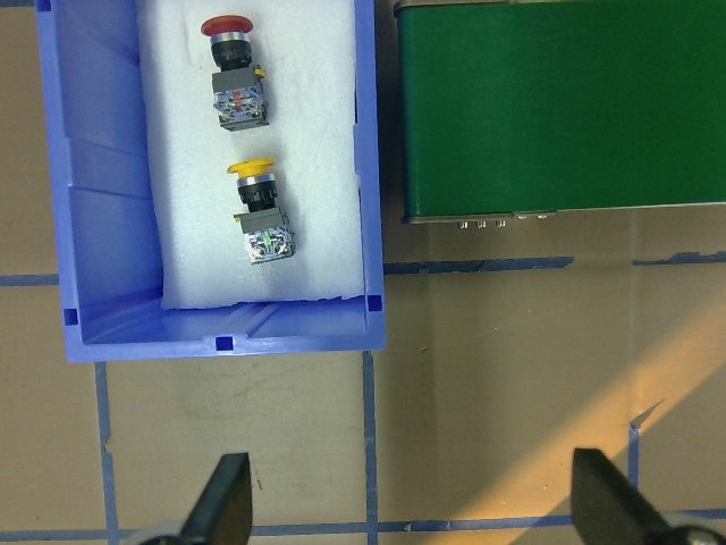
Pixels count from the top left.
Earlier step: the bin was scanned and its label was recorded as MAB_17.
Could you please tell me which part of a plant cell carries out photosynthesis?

The chloroplast

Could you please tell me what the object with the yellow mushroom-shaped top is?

A push button switch

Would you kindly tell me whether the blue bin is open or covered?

The blue bin is open at the top.

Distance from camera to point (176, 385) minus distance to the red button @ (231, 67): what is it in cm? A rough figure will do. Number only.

7

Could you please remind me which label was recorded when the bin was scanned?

The recorded label was MAB_17.

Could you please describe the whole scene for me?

A blue plastic bin lined with white foam holds two push button switches, one with a red top and one with a yellow top. To its right is a dark green surface with metal edging, and both rest on a brown surface marked with lines of blue tape. Two dark gripper fingers show at the bottom, and a band of warm light falls across the lower right.

